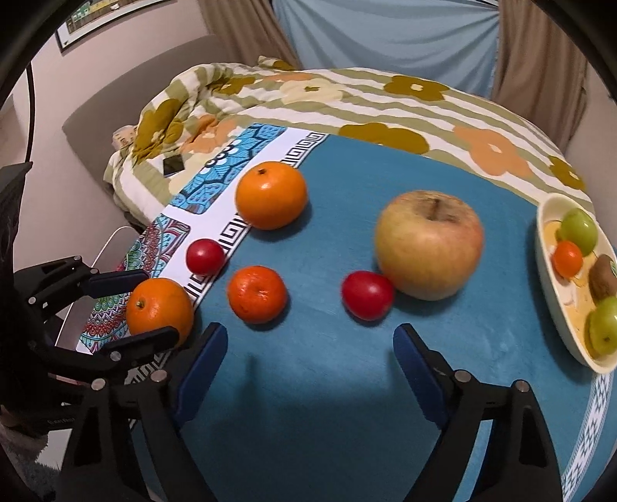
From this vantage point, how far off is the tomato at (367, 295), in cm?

14

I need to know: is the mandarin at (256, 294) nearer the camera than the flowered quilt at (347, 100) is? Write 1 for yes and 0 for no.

1

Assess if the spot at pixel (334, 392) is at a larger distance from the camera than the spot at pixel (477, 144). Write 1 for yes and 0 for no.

0

